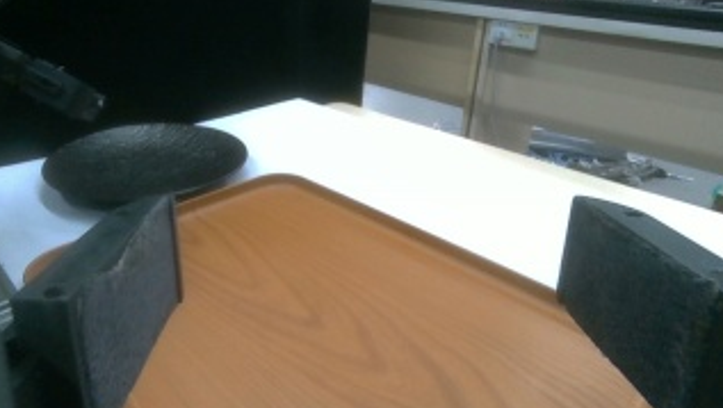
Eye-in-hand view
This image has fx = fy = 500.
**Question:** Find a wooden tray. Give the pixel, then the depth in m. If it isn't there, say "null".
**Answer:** <356, 313>, 0.34 metres

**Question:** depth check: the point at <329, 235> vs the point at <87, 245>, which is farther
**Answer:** the point at <329, 235>

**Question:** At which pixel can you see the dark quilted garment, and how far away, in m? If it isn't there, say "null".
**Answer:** null

